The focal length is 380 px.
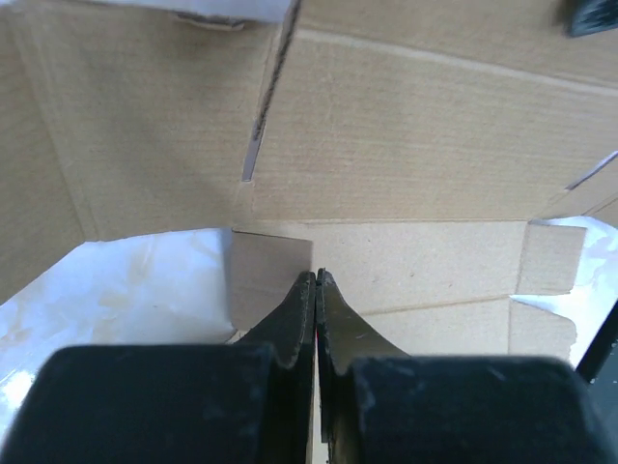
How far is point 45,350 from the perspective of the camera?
0.482ft

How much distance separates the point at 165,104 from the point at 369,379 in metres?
0.09

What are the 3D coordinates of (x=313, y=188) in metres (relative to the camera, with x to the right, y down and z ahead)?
(0.000, -0.017, 0.150)

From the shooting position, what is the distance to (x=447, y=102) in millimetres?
124

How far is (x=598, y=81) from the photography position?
0.13 metres

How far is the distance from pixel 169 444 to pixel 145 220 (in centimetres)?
12.7

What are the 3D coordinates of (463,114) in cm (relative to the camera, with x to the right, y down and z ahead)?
(5.2, -4.1, 13.0)

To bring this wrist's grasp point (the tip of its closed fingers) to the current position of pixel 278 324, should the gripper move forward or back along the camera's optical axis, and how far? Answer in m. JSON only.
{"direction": "back", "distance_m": 0.057}

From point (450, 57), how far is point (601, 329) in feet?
0.89

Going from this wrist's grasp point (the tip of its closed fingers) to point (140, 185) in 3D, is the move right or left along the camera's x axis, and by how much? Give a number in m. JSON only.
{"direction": "left", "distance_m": 0.058}

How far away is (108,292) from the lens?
0.507 feet

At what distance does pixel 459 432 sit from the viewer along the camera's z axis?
29 mm

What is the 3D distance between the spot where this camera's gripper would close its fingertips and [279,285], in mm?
27

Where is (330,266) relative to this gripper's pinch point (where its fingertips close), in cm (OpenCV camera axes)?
(0.7, -0.3, 3.4)

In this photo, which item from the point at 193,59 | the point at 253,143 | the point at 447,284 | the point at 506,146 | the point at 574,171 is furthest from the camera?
the point at 447,284

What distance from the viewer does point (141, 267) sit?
15.9cm

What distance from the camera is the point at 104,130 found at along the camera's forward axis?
102 mm

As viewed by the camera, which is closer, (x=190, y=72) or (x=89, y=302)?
(x=190, y=72)

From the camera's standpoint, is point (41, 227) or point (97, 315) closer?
point (41, 227)

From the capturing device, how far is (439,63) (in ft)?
0.35

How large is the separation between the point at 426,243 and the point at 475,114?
8.2 centimetres

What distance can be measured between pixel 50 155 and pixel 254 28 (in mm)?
63

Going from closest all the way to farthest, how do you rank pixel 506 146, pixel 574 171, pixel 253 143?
pixel 253 143
pixel 506 146
pixel 574 171

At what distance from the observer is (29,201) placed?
99mm

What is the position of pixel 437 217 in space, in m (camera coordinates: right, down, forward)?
(0.064, -0.008, 0.196)

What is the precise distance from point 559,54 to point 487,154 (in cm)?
4.6

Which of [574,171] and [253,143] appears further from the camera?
[574,171]
